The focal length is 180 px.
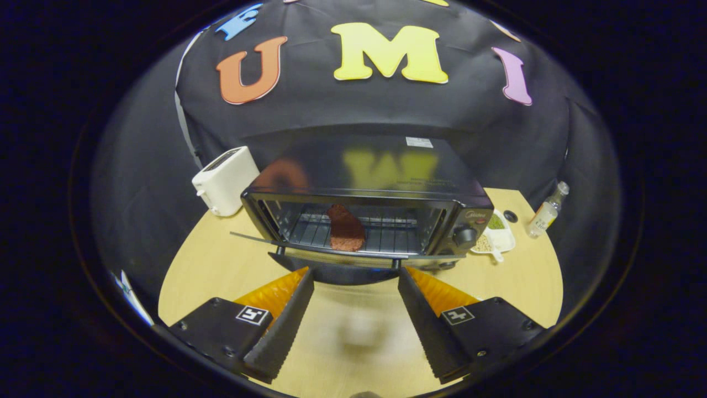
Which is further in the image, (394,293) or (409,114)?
(409,114)

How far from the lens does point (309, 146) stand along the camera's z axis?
308mm

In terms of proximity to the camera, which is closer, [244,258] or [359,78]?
[244,258]

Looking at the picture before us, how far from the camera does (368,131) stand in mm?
519

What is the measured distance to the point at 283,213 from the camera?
0.295m

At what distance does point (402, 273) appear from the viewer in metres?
0.141

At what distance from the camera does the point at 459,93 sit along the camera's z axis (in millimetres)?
389

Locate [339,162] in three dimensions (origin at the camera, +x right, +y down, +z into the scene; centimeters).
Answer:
(-2.7, -6.4, 24.7)

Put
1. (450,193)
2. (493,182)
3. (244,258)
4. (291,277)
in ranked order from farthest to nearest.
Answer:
1. (493,182)
2. (244,258)
3. (450,193)
4. (291,277)

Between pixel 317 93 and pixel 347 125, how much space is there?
16.0cm

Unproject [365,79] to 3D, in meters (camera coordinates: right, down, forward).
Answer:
(0.022, -0.422, 0.410)

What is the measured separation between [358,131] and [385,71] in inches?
9.96

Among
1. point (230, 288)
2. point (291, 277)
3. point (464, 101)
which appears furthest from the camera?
point (464, 101)

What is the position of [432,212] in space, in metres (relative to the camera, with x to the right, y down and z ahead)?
(0.110, 0.019, 0.251)

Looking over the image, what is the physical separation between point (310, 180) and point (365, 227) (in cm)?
17.7

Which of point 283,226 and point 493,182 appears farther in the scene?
point 493,182

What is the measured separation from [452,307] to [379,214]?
0.288 meters

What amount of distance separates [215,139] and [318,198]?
2.355 ft

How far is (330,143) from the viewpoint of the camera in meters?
0.311

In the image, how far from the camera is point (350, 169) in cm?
22.7

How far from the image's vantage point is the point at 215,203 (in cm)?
38.7

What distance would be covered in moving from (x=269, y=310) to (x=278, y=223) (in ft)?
0.733

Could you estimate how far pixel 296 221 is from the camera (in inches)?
13.44
